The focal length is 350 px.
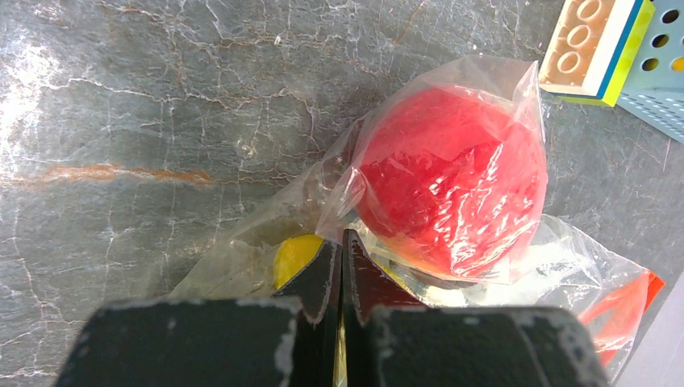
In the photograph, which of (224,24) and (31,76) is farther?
(224,24)

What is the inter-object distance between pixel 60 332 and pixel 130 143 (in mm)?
80

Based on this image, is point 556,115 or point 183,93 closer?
point 183,93

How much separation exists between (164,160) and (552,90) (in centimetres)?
24.0

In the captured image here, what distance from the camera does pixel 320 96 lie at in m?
0.158

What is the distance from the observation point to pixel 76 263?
12.9 cm

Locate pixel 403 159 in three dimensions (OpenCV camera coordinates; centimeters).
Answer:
(2.0, -1.2, 12.3)

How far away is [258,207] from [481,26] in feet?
0.512

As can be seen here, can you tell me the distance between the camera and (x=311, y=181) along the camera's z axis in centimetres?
16.7

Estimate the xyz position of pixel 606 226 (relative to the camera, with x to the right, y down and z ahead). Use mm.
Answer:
(282, 35, 375)

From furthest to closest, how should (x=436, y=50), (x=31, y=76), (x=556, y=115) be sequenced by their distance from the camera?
(x=556, y=115) > (x=436, y=50) > (x=31, y=76)

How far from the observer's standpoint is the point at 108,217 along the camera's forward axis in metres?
0.130

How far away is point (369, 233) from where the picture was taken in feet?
0.455

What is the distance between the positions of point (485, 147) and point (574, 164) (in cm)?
22.7

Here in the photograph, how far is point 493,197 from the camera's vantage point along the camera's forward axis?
0.125 m

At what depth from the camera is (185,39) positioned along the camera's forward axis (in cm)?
12.4

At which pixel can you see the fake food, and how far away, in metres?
(452, 189), 0.121 metres

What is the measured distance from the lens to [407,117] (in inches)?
5.05
